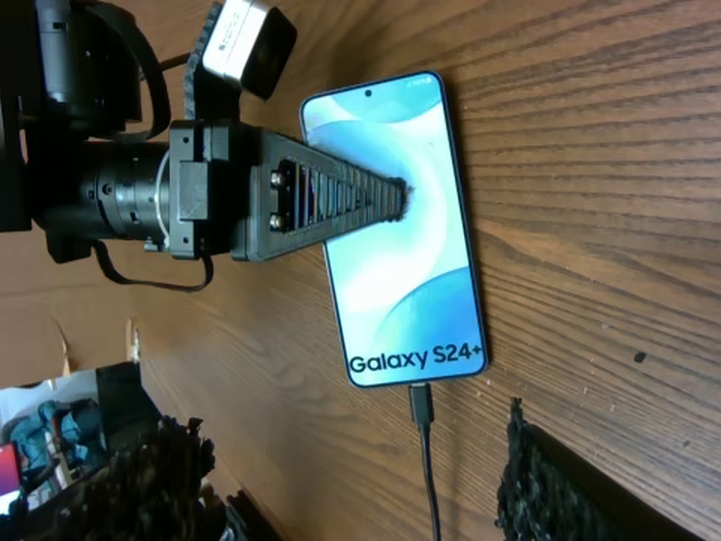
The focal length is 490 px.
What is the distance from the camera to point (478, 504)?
0.277 meters

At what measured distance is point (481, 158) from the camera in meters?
0.244

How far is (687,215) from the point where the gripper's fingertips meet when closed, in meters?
0.156

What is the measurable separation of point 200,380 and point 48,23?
45.7 centimetres

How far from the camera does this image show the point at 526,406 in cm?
24.4

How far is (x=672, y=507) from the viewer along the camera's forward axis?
0.197 m

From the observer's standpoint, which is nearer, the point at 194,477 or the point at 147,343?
the point at 194,477

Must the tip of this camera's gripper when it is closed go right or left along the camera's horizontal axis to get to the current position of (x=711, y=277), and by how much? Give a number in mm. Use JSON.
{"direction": "right", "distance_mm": 127}

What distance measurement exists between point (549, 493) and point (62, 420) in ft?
12.218

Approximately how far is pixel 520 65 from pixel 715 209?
10.2 centimetres

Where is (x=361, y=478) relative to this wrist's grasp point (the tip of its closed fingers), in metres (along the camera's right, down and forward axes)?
(0.001, 0.121, 0.270)

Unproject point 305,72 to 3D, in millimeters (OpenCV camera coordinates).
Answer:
(-39, -142, 349)

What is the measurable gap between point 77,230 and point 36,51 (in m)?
0.091

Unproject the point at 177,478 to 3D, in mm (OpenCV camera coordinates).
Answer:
(-32, 36, 84)

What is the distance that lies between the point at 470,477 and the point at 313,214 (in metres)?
0.174

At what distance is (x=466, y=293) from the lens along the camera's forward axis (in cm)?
24.7

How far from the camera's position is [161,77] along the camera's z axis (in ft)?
0.883

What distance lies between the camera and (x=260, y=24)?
231 mm

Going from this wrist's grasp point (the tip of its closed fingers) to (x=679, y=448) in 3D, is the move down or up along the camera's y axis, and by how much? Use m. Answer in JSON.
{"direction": "down", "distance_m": 0.036}

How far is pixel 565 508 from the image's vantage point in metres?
0.072

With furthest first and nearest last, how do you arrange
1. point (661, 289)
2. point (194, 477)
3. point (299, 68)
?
point (299, 68) > point (661, 289) > point (194, 477)

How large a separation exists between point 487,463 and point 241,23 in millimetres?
261

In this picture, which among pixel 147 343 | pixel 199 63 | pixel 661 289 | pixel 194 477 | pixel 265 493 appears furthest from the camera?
pixel 147 343

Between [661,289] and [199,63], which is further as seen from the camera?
[199,63]

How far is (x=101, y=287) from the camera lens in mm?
802

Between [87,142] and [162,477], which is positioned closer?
[162,477]

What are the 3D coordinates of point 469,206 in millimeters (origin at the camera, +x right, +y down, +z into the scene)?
(57, -33, 254)
